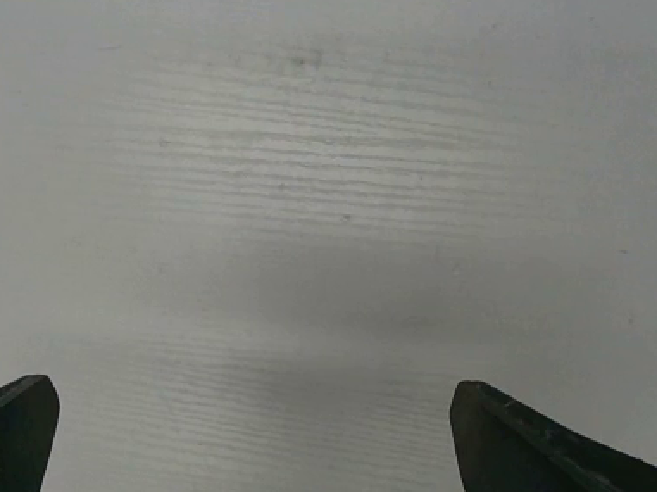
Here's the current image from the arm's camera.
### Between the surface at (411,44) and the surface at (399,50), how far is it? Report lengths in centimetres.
About 0.5 centimetres.

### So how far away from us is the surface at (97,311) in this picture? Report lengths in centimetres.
Its depth is about 26.3 centimetres.

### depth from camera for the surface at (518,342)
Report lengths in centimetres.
The camera is 25.8 centimetres from the surface at (518,342).

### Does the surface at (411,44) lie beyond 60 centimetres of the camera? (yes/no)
no

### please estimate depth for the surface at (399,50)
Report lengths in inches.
The depth is 10.2 inches.

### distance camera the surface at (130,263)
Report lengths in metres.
That's 0.262 metres.

